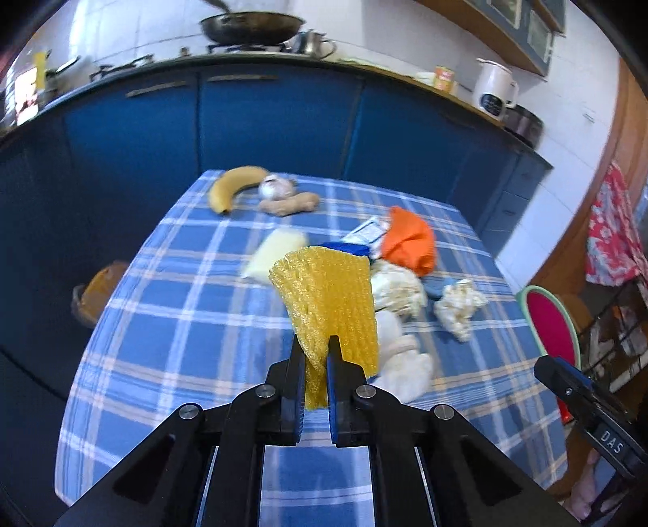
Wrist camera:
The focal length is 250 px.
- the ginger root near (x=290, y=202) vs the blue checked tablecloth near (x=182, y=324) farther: ginger root
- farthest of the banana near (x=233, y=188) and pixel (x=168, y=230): banana near (x=233, y=188)
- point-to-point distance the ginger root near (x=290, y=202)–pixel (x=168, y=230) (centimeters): 17.8
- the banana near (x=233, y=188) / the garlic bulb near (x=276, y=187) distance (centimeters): 6.9
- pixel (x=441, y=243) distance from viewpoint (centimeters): 37.1
